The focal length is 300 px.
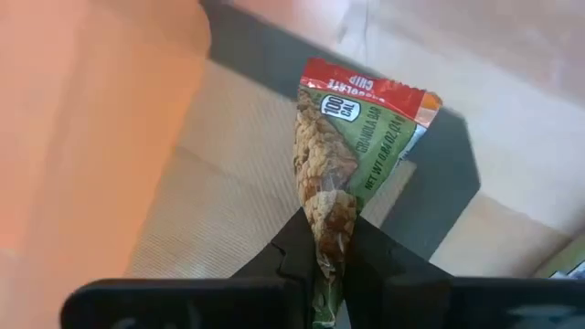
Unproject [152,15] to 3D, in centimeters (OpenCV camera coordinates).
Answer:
(-6.3, -6.8, 13.2)

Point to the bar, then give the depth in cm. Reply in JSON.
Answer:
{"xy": [326, 215], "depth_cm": 8.0}

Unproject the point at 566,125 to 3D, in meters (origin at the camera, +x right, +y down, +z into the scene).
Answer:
(0.103, -0.015, 0.111)

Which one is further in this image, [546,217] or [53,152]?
[53,152]

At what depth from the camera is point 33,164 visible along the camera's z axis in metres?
0.16

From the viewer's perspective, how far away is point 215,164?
0.14 meters

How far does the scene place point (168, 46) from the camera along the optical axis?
133 millimetres

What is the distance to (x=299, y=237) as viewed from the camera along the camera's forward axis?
79 mm

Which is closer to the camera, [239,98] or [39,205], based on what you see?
[239,98]

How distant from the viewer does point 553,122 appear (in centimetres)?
11.1

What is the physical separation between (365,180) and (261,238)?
7.4 centimetres

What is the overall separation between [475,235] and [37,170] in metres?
0.22

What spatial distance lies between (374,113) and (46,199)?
17.9cm

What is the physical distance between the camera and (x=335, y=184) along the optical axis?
0.08 metres

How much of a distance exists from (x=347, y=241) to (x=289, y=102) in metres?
0.07

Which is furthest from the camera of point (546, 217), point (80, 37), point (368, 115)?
point (80, 37)

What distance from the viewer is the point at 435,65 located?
0.12m

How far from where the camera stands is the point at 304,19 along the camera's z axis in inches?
4.78
